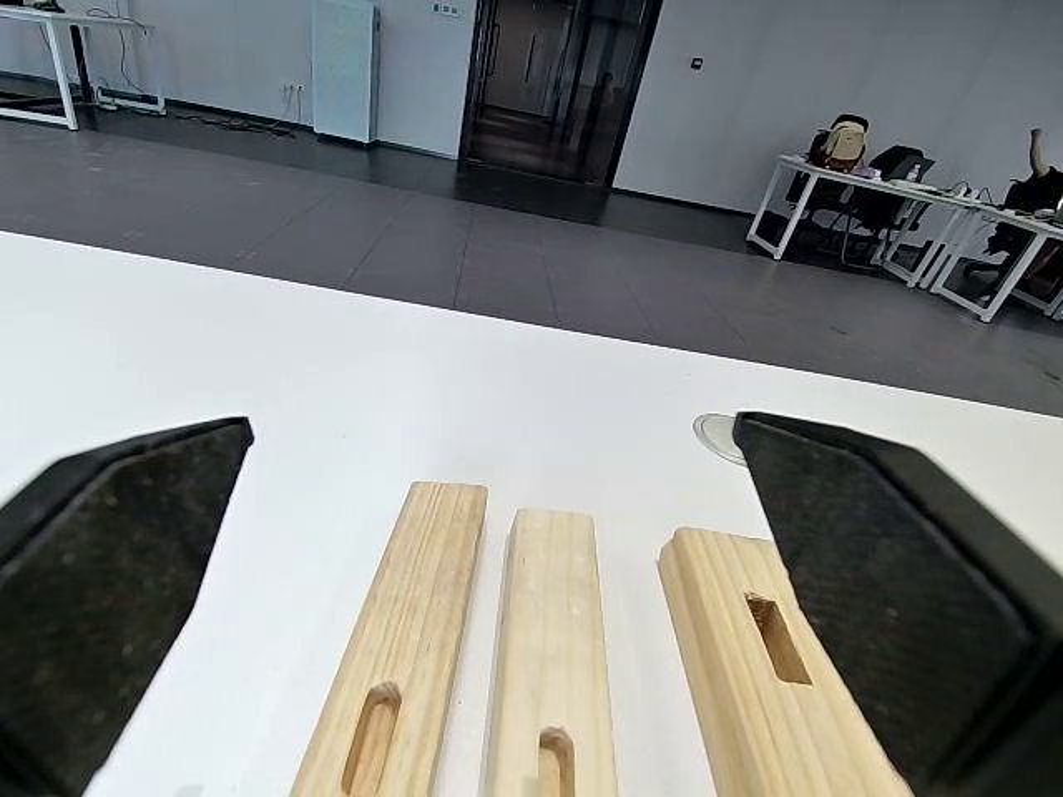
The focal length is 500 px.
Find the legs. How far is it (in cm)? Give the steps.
Location: (545, 648)
Edge pixels: (497, 653), (605, 653)
Apparent size = 605 - 497 = 108 px
Actual size: about 4.0 cm
Depth = focal length * actual size / apparent size = 500 * 4.0 / 108 = 18.5 cm
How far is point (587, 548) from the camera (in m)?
0.229
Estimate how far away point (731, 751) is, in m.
0.169
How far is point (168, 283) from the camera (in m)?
0.419
